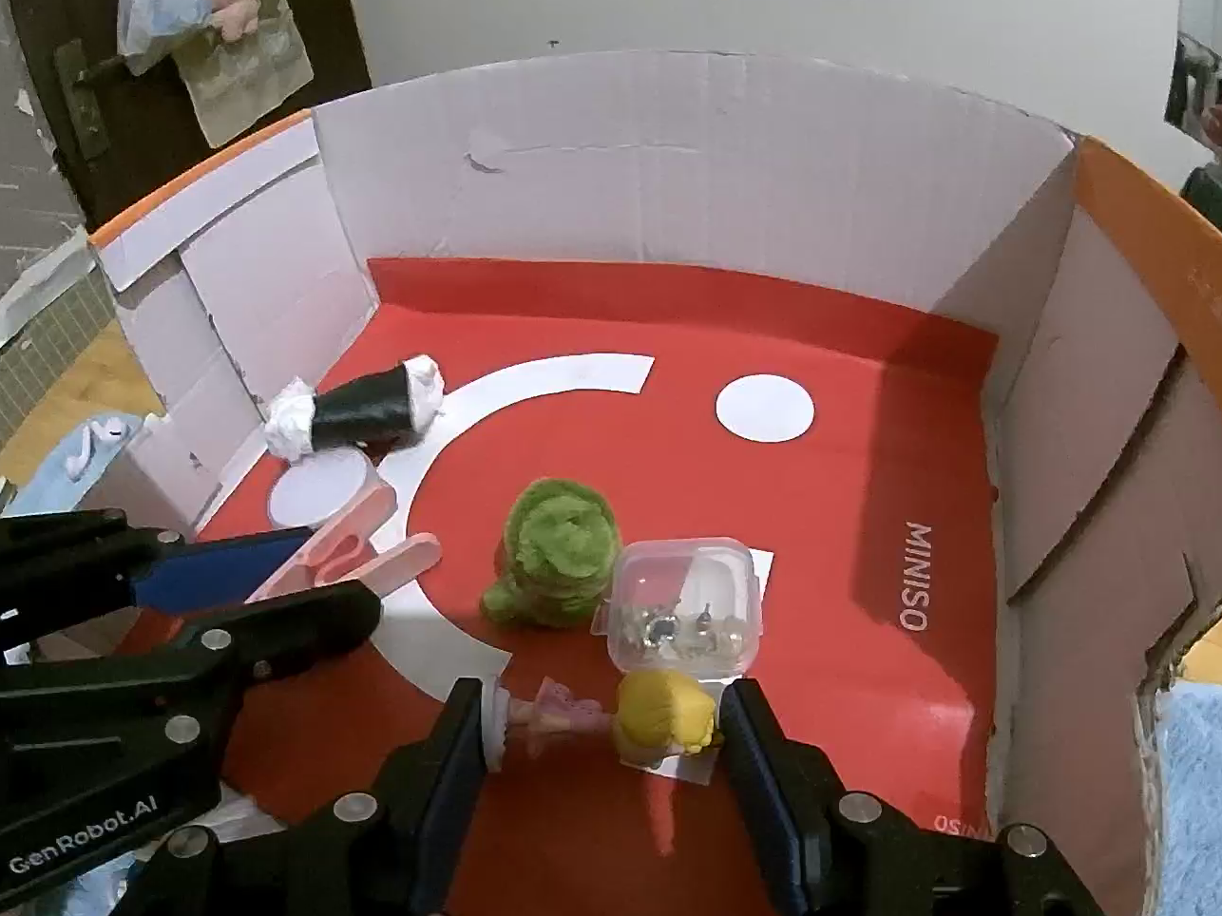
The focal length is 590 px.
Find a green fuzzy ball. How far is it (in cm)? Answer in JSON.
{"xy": [556, 546], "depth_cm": 12.6}
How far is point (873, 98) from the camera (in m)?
0.119
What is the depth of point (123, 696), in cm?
7.9
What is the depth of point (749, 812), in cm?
9.1
